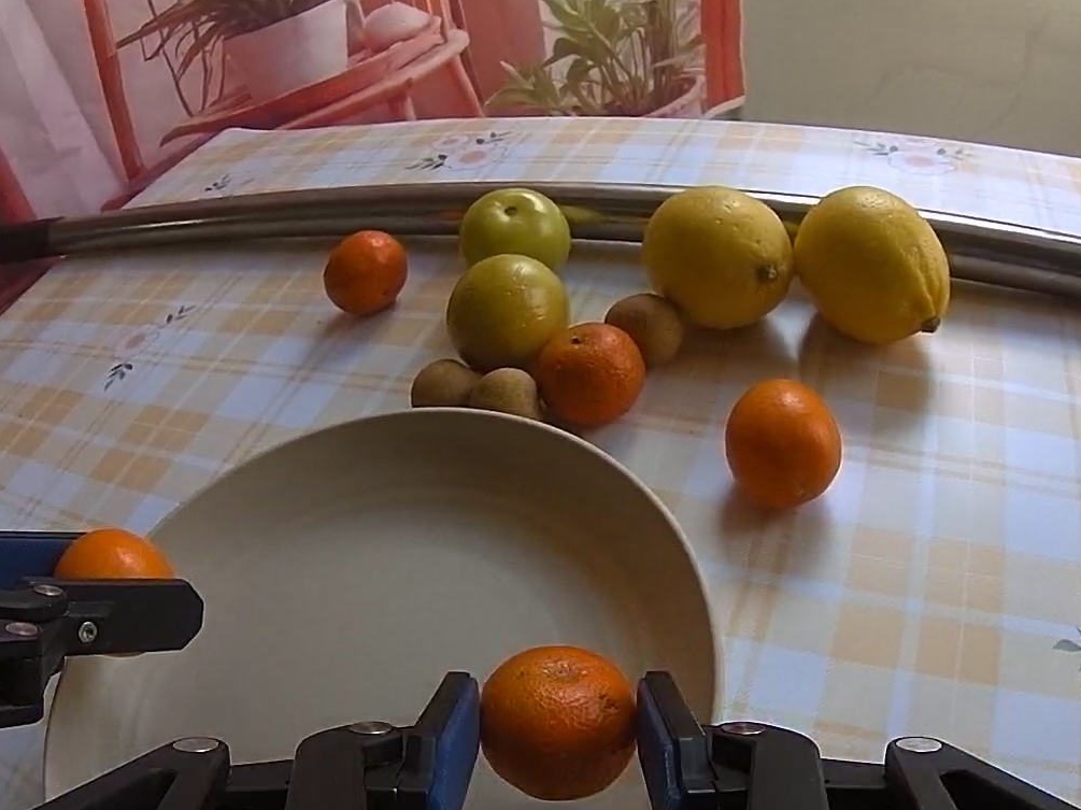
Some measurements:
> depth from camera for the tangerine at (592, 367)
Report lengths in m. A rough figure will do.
Estimated at 0.27 m.
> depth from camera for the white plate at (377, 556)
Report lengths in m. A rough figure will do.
Estimated at 0.26 m.
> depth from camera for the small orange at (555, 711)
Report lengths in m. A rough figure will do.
Estimated at 0.13 m.
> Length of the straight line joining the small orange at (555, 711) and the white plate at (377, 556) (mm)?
They're about 141 mm apart.
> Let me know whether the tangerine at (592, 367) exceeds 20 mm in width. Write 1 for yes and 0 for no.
1
